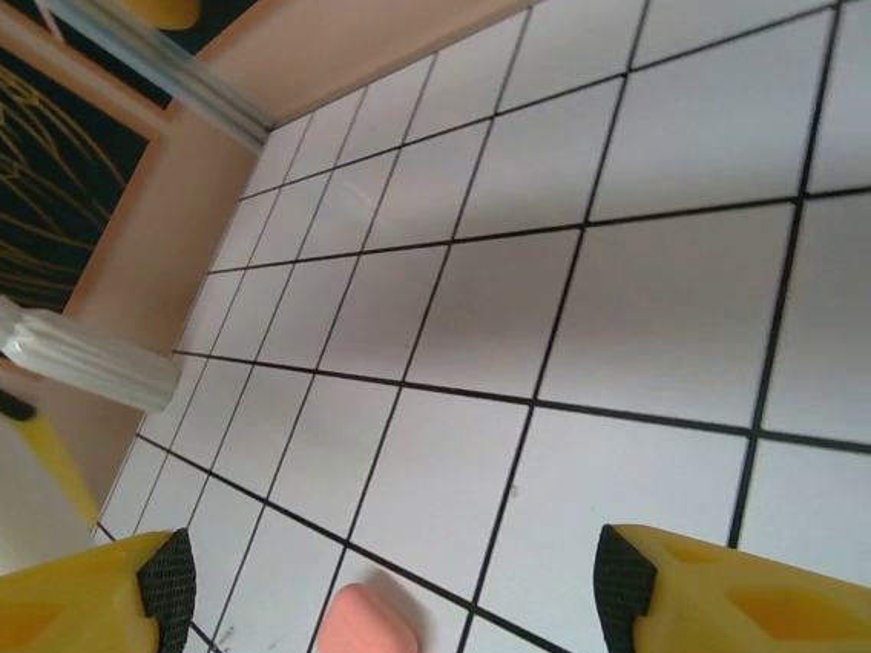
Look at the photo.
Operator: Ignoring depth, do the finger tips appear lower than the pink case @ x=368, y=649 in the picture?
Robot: No.
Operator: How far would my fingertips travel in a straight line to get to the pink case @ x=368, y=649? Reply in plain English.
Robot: The fingertips are 0.223 m from the pink case.
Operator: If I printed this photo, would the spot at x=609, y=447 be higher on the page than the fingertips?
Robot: Yes.
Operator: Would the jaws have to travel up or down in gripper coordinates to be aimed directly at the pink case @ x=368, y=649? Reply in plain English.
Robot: Go down.
